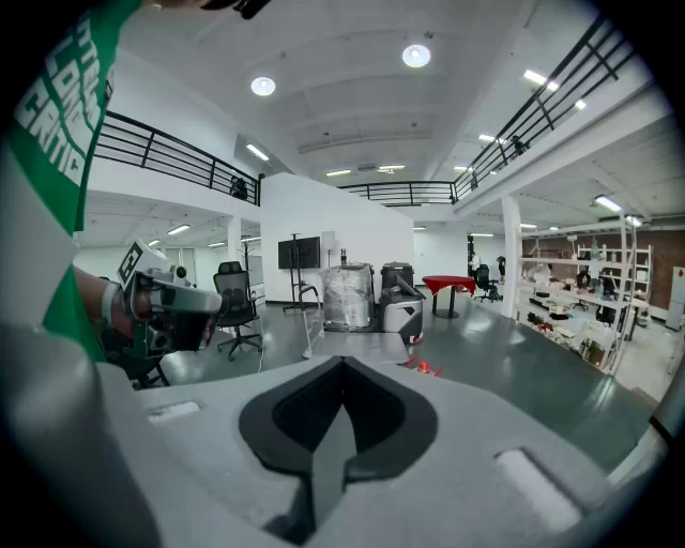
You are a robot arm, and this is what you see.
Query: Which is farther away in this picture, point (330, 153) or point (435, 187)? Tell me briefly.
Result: Probably point (330, 153).
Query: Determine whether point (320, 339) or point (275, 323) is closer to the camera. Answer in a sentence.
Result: Point (320, 339) is the nearer one.
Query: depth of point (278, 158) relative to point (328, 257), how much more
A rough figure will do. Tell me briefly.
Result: Around 1.4 m deeper.
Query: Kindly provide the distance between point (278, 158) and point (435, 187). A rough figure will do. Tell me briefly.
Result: Looks like 5.6 m.
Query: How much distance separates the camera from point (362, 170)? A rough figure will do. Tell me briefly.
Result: 7.1 m from the camera.
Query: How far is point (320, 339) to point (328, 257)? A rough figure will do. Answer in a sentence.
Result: I'd say 2.1 m.
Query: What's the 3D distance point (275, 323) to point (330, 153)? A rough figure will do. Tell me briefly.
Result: Roughly 7.4 m.
